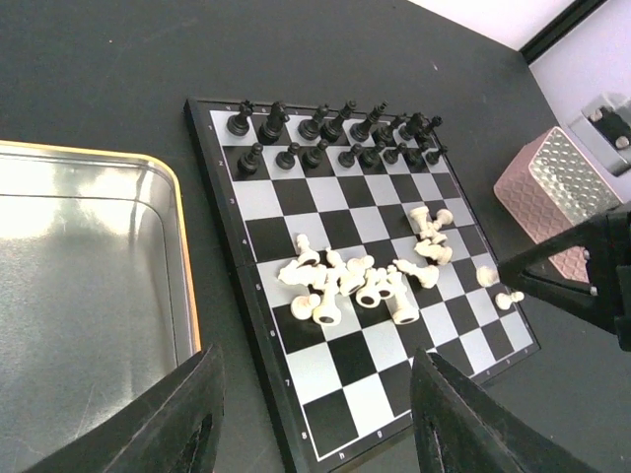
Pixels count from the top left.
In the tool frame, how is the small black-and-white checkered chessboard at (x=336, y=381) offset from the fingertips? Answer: It's 1.0 centimetres right, 12.3 centimetres down and 11.7 centimetres forward.
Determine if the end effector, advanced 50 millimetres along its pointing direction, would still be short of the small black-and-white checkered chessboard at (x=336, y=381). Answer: yes
